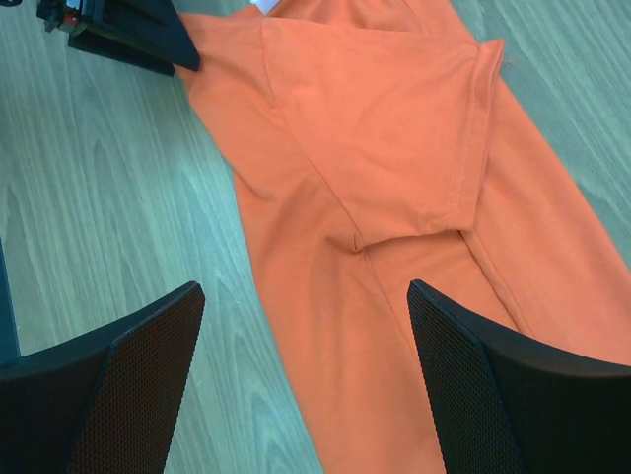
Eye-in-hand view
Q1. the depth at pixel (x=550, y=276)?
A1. 0.276 m.

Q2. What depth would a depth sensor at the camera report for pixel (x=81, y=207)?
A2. 0.338 m.

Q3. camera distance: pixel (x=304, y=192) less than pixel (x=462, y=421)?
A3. No.

